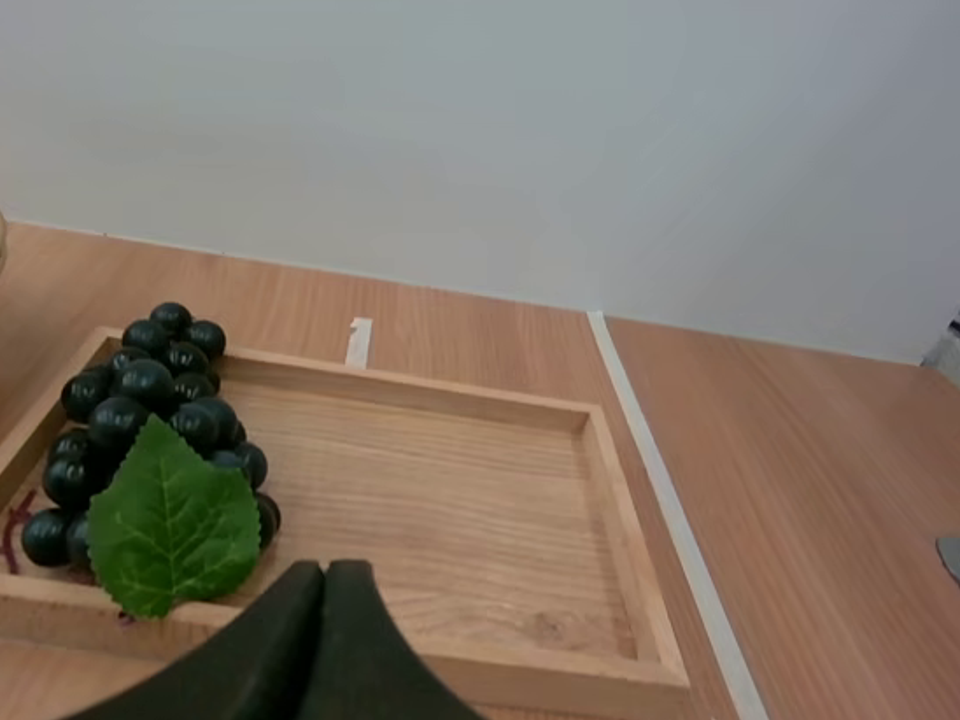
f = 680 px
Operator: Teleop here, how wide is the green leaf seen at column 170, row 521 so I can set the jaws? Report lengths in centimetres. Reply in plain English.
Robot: To grasp the green leaf seen at column 170, row 521, the gripper must open about 5.3 centimetres.
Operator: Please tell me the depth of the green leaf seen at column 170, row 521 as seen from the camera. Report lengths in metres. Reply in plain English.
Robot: The green leaf seen at column 170, row 521 lies at roughly 0.217 metres from the camera.
